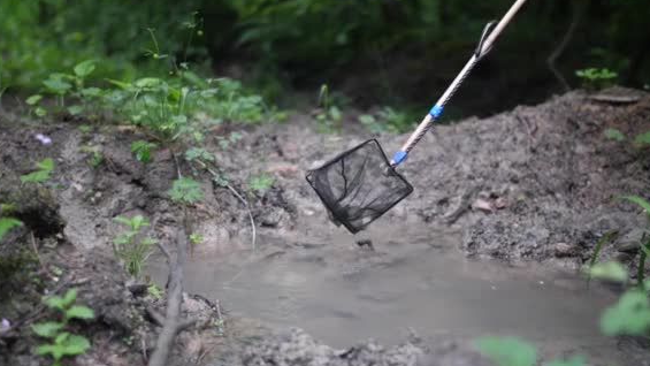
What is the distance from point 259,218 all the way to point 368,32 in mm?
4900

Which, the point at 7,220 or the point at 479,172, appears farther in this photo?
the point at 479,172

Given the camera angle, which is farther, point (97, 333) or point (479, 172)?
point (479, 172)

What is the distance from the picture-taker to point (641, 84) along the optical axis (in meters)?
7.54

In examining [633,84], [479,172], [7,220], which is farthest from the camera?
[633,84]

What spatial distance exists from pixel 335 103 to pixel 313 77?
114cm

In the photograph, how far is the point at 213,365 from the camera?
313 centimetres

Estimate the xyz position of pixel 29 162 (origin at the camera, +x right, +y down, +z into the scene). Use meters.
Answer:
(-1.81, -0.12, 4.46)

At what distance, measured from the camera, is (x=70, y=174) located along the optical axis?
467cm

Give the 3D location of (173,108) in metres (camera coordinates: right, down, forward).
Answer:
(-1.04, -0.51, 4.99)

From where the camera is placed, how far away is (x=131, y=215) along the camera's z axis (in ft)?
15.2

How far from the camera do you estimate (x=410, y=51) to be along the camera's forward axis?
8.96 m

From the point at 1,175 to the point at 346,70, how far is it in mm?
5364

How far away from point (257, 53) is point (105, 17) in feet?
5.96

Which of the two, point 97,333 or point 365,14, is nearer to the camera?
point 97,333

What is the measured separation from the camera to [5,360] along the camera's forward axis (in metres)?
2.80

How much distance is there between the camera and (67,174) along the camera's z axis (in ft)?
15.3

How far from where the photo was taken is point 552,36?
8695 mm

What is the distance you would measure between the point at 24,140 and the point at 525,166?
348 cm

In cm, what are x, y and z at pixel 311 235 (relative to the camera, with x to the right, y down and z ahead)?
(-9, 35, 484)

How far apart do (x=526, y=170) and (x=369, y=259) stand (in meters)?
1.62

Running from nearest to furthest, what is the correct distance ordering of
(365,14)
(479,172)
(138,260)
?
(138,260) < (479,172) < (365,14)

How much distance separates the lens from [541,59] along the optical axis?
8.22 metres
